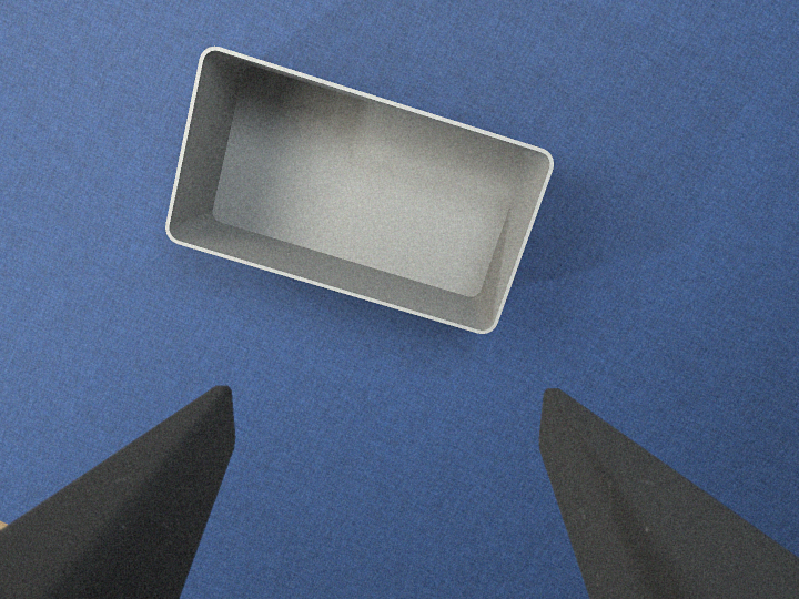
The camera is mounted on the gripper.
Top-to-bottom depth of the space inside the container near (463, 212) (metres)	0.08
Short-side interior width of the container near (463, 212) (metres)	0.11
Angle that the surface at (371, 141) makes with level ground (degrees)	0
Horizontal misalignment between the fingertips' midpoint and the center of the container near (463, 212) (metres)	0.04
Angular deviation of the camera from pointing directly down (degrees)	15
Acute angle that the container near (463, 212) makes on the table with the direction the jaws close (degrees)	16
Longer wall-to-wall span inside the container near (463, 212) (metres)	0.21
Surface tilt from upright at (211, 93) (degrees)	0
